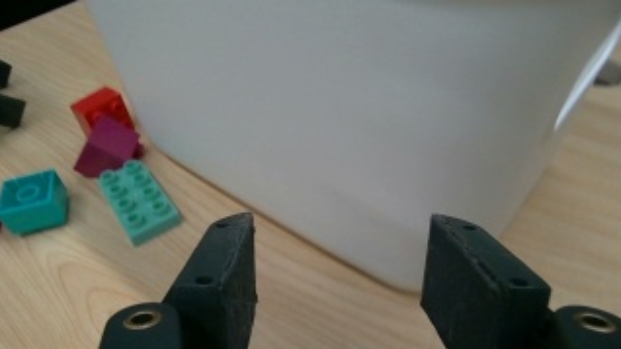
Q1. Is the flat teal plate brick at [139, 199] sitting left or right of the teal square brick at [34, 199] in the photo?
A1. right

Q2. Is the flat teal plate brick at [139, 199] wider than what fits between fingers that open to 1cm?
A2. Yes

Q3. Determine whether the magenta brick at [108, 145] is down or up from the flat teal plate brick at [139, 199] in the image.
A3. up

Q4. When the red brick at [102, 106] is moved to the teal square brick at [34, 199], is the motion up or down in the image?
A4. down

